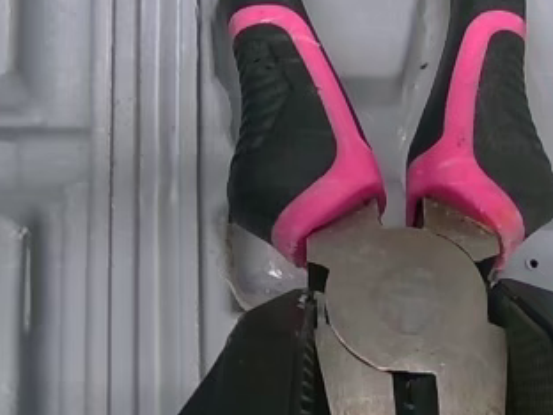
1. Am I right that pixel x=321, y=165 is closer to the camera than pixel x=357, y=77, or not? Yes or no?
yes
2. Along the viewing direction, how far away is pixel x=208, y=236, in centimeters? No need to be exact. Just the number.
14
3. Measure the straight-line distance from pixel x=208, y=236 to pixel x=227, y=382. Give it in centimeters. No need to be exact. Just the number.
7
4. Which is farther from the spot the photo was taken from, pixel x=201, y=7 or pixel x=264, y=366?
pixel x=201, y=7
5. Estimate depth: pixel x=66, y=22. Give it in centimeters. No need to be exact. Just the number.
15
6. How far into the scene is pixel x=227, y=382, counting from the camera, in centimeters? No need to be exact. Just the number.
7
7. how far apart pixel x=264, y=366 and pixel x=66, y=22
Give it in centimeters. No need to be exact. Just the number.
10
